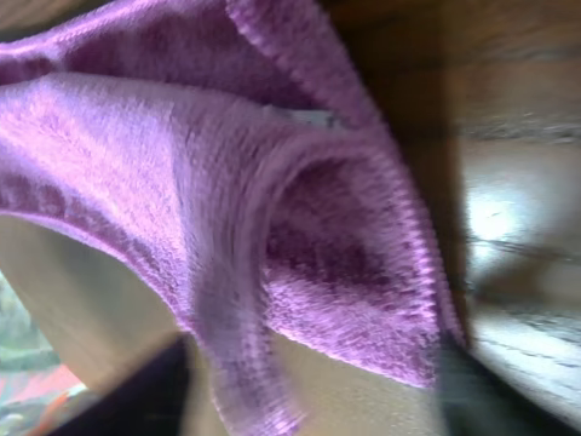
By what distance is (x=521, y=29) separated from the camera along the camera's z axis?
6.3cm

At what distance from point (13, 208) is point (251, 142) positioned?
0.22 m

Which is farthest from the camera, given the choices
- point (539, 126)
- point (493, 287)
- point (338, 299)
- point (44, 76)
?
point (44, 76)

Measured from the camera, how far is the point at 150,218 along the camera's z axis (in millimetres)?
150

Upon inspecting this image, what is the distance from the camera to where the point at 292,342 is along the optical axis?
16.3cm

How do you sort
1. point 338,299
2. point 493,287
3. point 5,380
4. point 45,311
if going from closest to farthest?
point 493,287, point 338,299, point 45,311, point 5,380

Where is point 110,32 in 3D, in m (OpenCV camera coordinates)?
(-0.060, -0.063, 0.134)

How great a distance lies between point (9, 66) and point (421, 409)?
0.24 meters

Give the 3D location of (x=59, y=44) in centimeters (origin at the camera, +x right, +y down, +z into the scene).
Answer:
(-9.0, -6.8, 15.5)

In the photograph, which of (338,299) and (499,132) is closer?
(499,132)

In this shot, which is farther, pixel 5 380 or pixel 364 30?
pixel 5 380

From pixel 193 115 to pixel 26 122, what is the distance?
122mm

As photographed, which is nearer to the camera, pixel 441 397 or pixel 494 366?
pixel 441 397

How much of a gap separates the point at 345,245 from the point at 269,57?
5.1 cm

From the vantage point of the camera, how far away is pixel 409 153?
0.287 feet

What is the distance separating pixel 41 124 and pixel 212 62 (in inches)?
3.88

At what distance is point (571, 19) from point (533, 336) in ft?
0.22

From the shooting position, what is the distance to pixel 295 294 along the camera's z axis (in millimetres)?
121

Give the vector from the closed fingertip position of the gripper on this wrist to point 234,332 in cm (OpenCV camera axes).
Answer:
(-1.8, -0.6, 0.5)

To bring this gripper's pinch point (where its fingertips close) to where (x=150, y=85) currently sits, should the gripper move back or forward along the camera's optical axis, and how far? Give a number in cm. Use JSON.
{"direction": "forward", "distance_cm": 2.7}

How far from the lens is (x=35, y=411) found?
3.842 feet

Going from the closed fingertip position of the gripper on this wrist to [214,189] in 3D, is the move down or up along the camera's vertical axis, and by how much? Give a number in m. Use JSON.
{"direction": "up", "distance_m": 0.041}

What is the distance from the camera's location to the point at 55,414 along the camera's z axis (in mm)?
1212

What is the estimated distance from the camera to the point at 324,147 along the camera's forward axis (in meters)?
0.08

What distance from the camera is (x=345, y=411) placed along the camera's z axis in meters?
0.16

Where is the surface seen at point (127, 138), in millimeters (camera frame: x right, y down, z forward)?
(-51, -25, 125)

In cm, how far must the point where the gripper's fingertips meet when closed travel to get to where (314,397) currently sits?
9.4
